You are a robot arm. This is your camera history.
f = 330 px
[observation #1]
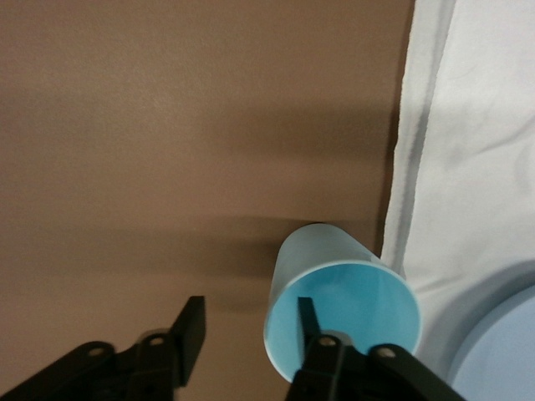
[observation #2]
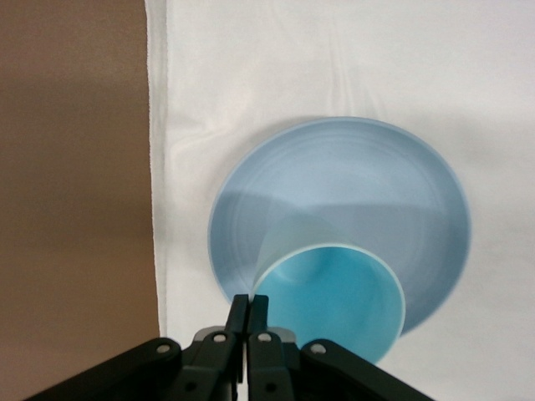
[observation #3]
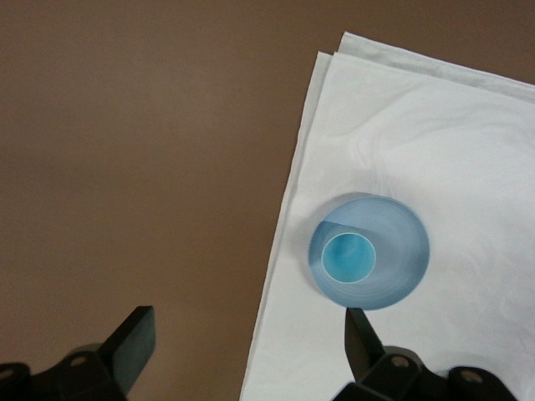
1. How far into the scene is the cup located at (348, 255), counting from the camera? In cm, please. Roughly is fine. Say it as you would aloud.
fifty-four centimetres
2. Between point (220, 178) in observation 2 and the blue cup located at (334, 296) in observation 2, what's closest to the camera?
the blue cup located at (334, 296) in observation 2
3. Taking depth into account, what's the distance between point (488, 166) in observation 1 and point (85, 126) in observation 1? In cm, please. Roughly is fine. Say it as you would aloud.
twenty-seven centimetres
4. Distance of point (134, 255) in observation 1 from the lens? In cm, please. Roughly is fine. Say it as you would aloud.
twenty-three centimetres
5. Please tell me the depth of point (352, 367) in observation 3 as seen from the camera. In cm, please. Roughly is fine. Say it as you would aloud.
fourteen centimetres
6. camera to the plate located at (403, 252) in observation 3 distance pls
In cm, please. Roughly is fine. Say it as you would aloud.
fifty-four centimetres
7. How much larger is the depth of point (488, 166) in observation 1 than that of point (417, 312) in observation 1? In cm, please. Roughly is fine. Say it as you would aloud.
six centimetres
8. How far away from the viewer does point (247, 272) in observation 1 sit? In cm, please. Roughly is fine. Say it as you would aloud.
twenty-four centimetres
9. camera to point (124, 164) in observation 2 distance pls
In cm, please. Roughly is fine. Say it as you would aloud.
twenty-seven centimetres
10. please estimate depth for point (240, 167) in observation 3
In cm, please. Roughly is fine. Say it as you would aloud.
fifty-three centimetres
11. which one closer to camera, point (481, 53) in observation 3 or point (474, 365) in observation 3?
point (481, 53) in observation 3
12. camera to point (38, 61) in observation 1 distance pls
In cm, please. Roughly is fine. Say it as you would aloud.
twenty centimetres
